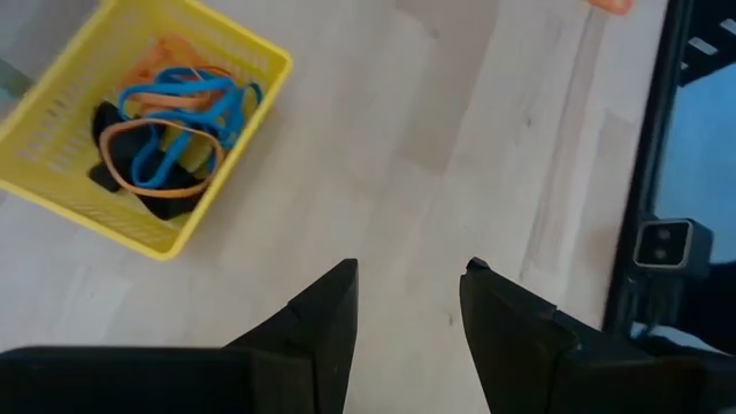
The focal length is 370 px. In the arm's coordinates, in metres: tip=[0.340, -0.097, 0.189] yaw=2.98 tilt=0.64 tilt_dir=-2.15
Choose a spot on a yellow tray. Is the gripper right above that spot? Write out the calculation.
Yellow tray: at (50, 155)
Spot straight below the gripper: (316, 289)
Error right in the picture: about -0.168 m
Error up in the picture: about 0.077 m
Picture right, in the arm's axes = (cos(yaw), sin(yaw)) = (cos(2.98), sin(2.98)) = (-0.987, 0.161)
Picture up, in the arm's axes = (-sin(yaw), cos(yaw)) = (-0.161, -0.987)
Move = error right * picture right + error up * picture up = -0.168 * (-0.987, 0.161) + 0.077 * (-0.161, -0.987) = (0.153, -0.103) m
New position = tip + move = (0.340, -0.097) + (0.153, -0.103) = (0.493, -0.200) m
Distance to move = sqrt(0.153^2 + (-0.103)^2) = 0.184 m
Lined up (within 0.02 m)? 0.184 >= 0.02, so no
